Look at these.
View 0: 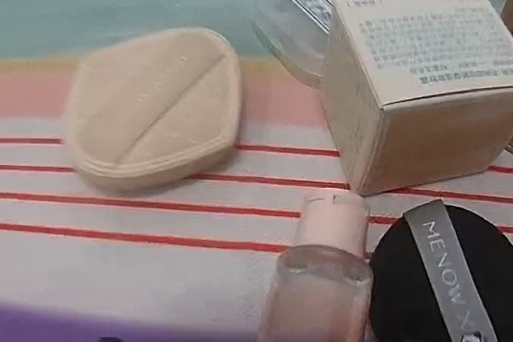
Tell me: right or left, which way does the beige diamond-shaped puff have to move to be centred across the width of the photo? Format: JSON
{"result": "right"}
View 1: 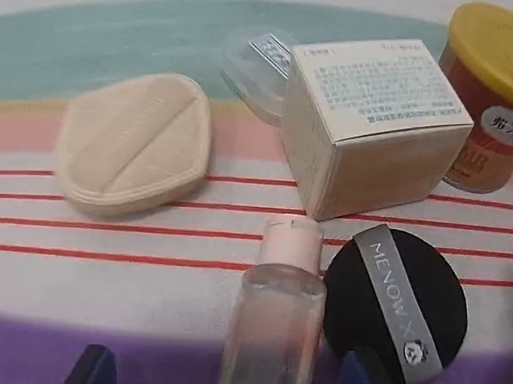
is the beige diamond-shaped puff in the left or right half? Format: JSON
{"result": "left"}
